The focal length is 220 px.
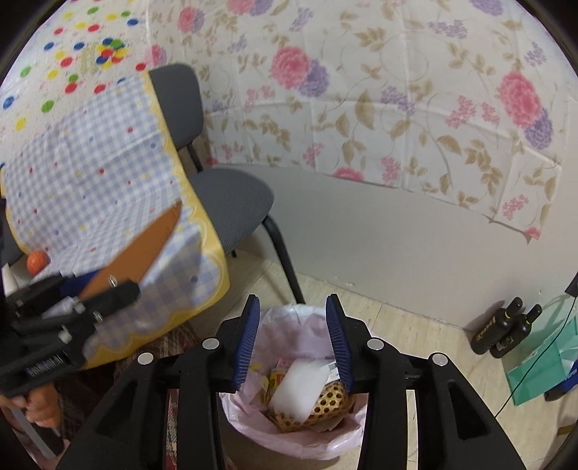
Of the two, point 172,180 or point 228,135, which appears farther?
point 228,135

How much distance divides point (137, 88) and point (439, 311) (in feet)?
3.609

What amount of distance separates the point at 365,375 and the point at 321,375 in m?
0.363

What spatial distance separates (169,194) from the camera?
44.4 centimetres

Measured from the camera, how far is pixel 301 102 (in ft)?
1.436

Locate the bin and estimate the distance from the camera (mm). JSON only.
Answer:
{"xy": [231, 409], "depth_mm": 267}

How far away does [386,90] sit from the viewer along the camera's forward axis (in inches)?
12.85

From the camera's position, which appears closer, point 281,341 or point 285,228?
point 281,341

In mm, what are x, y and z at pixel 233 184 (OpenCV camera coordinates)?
(-106, -114, 390)

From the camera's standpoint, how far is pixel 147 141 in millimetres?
442

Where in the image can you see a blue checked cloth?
(90, 174)

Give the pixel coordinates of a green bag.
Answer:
(542, 362)

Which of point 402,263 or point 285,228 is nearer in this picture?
point 402,263

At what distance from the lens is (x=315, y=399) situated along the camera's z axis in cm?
32.5

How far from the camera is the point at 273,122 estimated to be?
0.511 metres

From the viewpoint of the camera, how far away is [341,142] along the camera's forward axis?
0.455m

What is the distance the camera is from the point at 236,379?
6.6 centimetres

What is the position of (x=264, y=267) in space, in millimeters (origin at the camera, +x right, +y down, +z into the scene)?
(-107, 85, 887)

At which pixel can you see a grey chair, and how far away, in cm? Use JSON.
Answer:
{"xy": [231, 203], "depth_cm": 34.0}

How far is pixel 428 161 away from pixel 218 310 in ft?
2.574

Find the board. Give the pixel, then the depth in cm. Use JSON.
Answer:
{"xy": [145, 246], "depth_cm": 15.6}

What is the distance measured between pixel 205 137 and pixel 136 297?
717 mm

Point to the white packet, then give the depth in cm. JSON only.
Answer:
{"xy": [300, 387], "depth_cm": 34.1}
